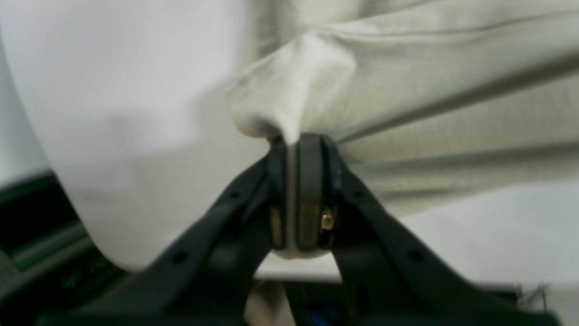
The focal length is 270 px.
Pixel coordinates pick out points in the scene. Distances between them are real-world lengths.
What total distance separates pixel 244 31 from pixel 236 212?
15.2cm

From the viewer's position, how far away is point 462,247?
16.2 centimetres

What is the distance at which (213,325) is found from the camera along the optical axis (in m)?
0.041

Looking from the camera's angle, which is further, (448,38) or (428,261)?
(448,38)

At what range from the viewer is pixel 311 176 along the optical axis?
9.2cm

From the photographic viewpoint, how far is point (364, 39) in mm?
130

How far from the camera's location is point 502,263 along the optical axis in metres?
0.154

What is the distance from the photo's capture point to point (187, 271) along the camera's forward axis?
58 mm

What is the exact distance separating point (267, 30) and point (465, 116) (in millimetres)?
129

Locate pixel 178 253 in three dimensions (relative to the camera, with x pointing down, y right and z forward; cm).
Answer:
(2.2, -2.6, 6.4)

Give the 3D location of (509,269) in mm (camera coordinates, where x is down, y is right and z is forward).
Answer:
(65, 133, 153)

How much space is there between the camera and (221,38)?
7.78 inches

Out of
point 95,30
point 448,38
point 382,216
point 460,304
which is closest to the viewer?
point 460,304

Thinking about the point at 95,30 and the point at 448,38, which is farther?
the point at 95,30

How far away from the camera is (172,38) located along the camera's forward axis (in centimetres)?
21.9

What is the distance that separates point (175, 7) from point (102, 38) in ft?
0.290

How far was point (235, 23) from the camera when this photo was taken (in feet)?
0.618

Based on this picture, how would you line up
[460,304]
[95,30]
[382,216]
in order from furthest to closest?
[95,30], [382,216], [460,304]

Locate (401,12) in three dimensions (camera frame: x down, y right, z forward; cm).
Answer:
(-7.1, 5.3, 12.4)

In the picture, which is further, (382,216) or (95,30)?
(95,30)

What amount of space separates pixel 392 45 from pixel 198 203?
0.729 ft
